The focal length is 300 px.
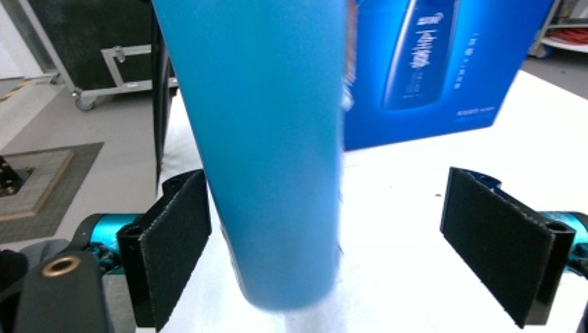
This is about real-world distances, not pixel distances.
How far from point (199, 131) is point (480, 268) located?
81mm

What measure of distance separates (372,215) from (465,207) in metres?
0.18

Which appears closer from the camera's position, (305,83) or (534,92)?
(305,83)

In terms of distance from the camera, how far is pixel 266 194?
75mm

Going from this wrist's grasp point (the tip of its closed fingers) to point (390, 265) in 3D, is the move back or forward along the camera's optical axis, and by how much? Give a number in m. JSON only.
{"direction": "forward", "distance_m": 0.114}

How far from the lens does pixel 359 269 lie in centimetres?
22.5

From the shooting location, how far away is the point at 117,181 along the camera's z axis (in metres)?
1.31

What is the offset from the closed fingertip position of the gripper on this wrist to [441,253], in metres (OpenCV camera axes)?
(0.106, 0.061, 0.119)

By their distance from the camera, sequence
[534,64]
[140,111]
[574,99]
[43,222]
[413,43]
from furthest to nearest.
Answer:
1. [534,64]
2. [140,111]
3. [43,222]
4. [574,99]
5. [413,43]

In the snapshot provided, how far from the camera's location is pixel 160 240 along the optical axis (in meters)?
0.07

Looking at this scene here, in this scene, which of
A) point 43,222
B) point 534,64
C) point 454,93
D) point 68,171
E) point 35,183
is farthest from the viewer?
point 534,64

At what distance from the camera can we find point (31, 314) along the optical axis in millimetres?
45

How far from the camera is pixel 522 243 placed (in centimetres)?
6.4

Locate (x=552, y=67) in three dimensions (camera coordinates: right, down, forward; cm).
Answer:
(180.5, -68.8, 208.5)

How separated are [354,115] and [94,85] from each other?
6.639ft

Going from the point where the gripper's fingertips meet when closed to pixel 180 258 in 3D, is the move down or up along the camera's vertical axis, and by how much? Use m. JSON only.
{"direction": "down", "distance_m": 0.017}

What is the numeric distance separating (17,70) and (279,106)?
3332 mm

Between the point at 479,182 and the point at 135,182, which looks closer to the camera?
the point at 479,182

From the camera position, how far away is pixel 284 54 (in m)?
0.06

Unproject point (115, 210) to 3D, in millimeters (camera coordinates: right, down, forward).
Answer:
(-695, 173, 1171)

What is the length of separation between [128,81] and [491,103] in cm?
197.9

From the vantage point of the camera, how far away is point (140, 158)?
1433 millimetres

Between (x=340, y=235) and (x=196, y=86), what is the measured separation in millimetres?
209

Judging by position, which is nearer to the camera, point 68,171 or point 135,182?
point 135,182

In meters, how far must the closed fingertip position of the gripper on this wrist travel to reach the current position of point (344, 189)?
0.18

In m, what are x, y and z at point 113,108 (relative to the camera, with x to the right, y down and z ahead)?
(-1.127, -0.356, 1.870)

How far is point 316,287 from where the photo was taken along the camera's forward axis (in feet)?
0.34
